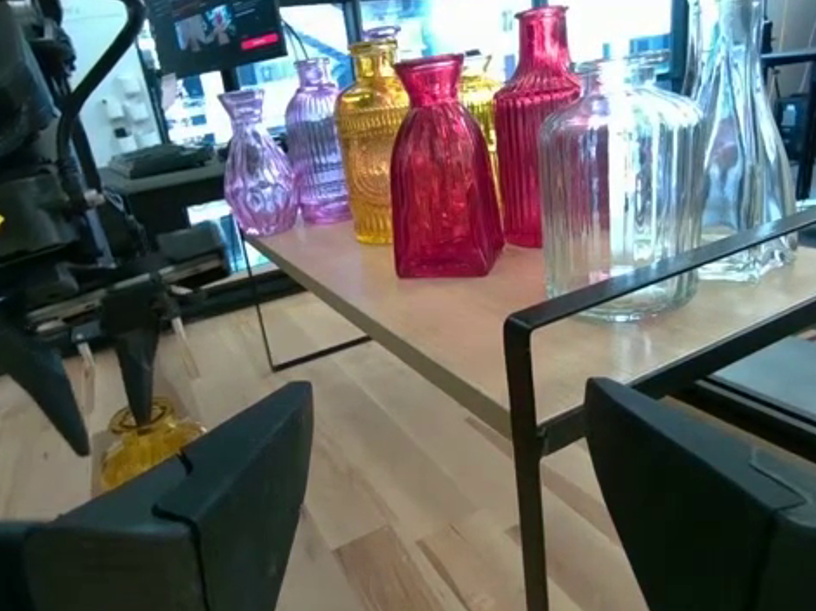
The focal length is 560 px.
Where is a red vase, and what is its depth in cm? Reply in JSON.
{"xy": [447, 228], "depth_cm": 29.5}
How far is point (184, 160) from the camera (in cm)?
114.1
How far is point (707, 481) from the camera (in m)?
0.070
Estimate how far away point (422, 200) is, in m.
0.294
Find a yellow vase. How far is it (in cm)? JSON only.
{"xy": [374, 103], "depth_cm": 35.7}
